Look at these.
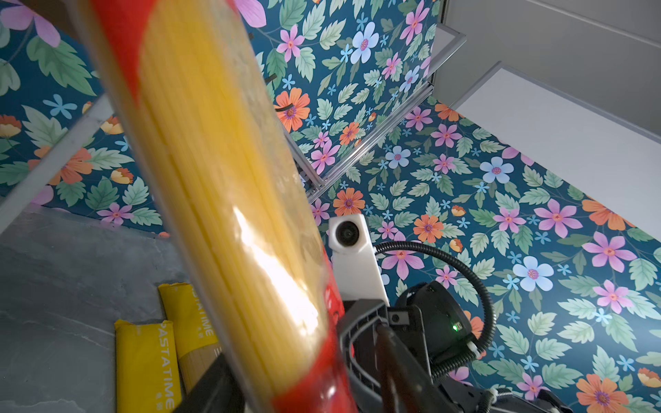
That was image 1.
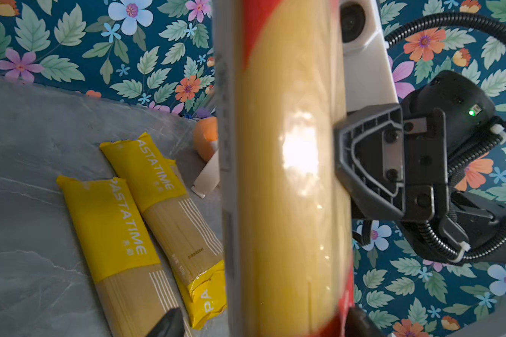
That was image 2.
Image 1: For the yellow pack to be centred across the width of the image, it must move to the right.
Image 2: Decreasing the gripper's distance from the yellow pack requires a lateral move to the left.
